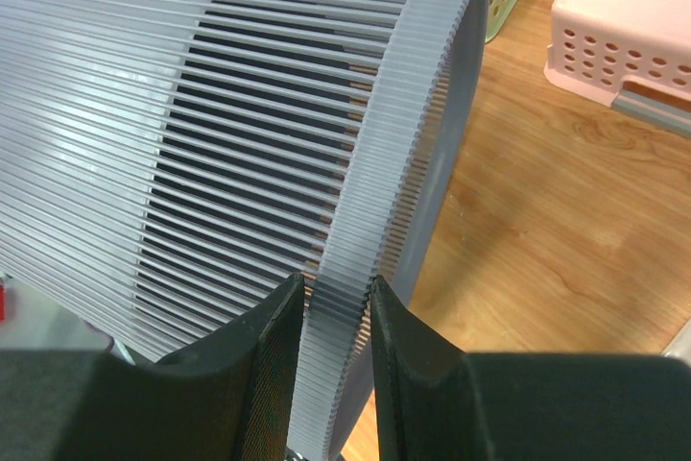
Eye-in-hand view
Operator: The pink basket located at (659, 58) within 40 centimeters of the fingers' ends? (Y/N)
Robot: Y
